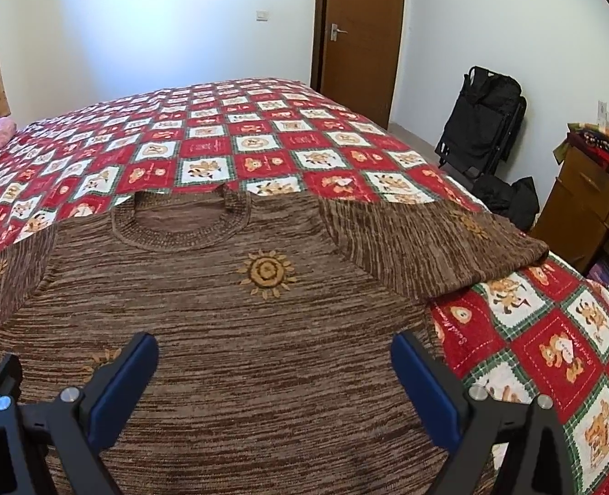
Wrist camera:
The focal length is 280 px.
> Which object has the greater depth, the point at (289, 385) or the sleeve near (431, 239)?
The sleeve near (431, 239), I'd say.
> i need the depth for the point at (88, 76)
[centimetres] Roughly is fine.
Roughly 131 centimetres.
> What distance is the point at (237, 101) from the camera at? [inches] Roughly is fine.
Its depth is about 29 inches.
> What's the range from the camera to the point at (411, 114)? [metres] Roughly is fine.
About 2.30 metres from the camera.
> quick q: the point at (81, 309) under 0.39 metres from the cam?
yes
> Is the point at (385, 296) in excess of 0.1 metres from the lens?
yes
